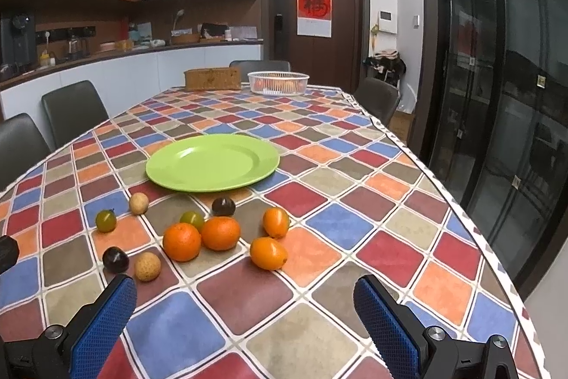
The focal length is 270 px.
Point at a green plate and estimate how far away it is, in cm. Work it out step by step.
Location: (214, 161)
Edge pixels: (146, 166), (279, 159)
Size in the image = sqrt((279 - 146)^2 + (166 - 159)^2) = 133 px
Real size ≈ 21.8 cm
Distance from the camera = focal length * real size / size in the image = 270 * 21.8 / 133 = 44.3 cm
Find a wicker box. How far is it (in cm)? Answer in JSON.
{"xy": [204, 78], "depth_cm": 110.2}
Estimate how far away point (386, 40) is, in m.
1.887
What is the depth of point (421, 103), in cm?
162.1
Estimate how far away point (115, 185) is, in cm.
40.3
